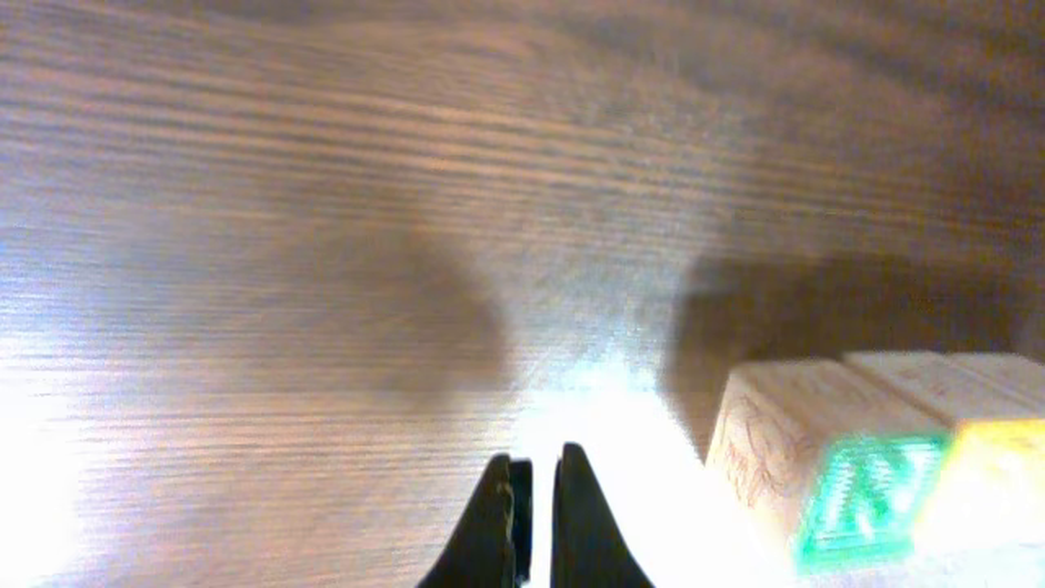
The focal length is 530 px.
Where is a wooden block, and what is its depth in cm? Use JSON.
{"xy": [795, 402], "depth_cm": 10.5}
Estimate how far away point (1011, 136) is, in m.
0.12
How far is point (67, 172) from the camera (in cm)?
7.6
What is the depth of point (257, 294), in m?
0.09
